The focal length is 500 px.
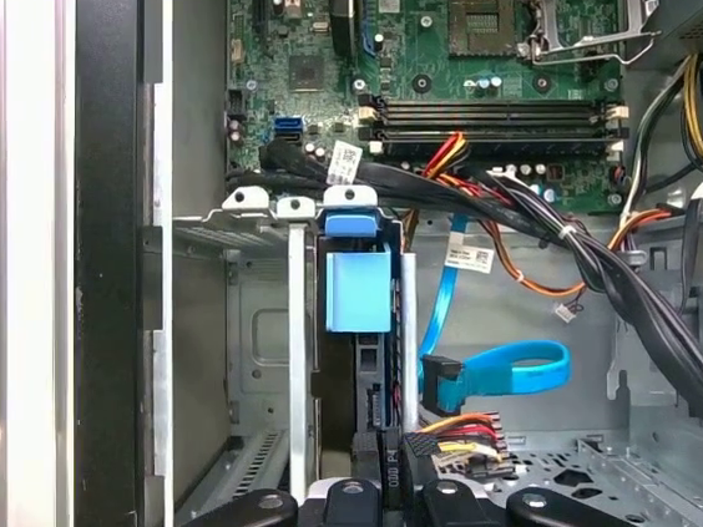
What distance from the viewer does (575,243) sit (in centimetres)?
23.3

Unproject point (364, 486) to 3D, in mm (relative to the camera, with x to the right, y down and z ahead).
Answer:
(3, 52, 114)

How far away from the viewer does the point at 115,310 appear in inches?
5.77

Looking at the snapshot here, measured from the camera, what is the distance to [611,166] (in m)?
0.303

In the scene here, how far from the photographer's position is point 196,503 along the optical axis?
0.215 metres

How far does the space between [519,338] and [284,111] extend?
8.12 inches

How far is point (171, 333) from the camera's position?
0.154m

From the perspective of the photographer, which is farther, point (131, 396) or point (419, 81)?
point (419, 81)

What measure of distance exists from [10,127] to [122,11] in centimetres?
23.8

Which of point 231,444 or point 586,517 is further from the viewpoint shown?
point 231,444

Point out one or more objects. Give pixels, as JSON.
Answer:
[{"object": "disk wire", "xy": [463, 439]}]

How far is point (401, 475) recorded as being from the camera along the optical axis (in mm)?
143

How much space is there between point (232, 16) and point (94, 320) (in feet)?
0.775

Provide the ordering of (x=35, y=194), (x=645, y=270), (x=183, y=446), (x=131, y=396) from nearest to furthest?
(x=131, y=396) < (x=183, y=446) < (x=645, y=270) < (x=35, y=194)

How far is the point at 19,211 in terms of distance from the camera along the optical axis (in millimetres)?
325

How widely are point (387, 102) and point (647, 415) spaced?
0.241m

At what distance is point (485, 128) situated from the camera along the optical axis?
0.297m

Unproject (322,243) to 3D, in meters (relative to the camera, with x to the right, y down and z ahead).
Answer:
(-0.010, -0.007, 0.167)
